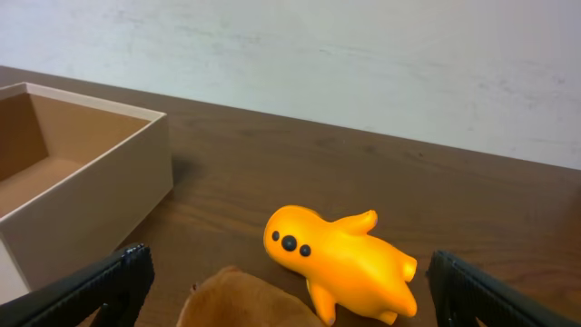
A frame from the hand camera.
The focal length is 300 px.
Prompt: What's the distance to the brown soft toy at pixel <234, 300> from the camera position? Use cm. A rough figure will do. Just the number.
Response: 20

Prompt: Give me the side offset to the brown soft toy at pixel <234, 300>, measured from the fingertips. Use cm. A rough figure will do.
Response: 4 left

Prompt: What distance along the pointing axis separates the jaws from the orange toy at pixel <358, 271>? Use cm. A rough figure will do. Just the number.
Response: 11

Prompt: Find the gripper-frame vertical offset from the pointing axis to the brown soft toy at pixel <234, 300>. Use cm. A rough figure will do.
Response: 9 down

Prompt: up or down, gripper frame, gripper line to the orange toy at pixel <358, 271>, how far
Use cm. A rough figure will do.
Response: 11 down

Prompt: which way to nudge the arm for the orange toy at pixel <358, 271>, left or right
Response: right

